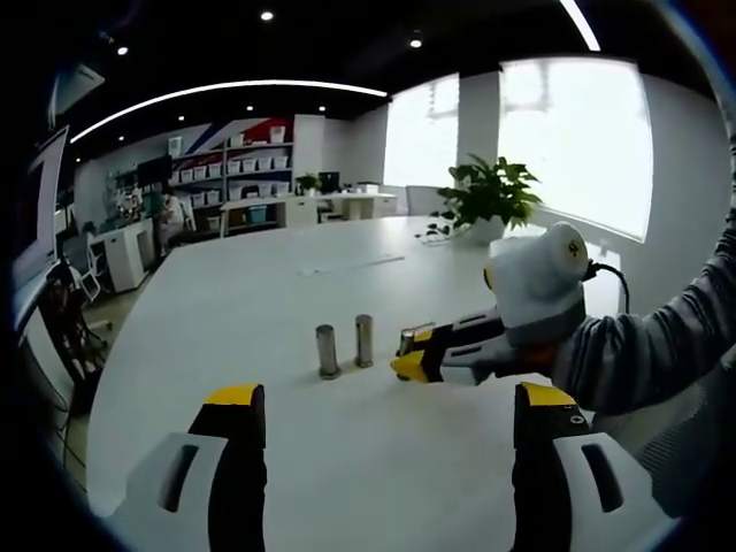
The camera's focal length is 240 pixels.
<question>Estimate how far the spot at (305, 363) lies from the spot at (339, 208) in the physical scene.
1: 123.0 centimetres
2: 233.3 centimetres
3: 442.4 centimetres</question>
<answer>3</answer>
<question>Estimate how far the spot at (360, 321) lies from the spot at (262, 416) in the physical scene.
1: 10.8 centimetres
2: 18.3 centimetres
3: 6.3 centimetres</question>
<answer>2</answer>
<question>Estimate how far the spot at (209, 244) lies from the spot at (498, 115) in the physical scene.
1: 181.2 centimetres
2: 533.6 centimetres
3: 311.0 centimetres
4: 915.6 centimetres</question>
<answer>3</answer>
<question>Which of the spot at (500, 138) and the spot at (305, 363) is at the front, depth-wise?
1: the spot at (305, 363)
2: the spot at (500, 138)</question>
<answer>1</answer>
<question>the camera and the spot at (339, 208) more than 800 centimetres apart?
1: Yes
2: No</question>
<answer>2</answer>
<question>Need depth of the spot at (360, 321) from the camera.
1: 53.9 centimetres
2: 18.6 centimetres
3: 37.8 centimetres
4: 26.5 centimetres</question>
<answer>4</answer>
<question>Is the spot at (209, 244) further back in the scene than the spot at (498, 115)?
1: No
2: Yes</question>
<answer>1</answer>
